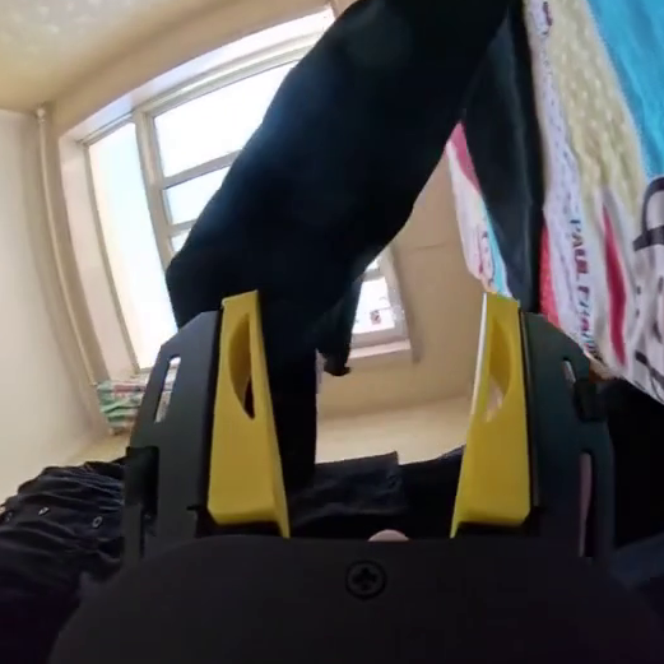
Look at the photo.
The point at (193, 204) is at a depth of 231.2 centimeters.
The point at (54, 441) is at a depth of 229.1 centimeters.
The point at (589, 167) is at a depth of 33.2 centimeters.
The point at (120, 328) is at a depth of 272.1 centimeters.
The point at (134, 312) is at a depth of 269.9 centimeters.
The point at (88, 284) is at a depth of 247.1 centimeters.
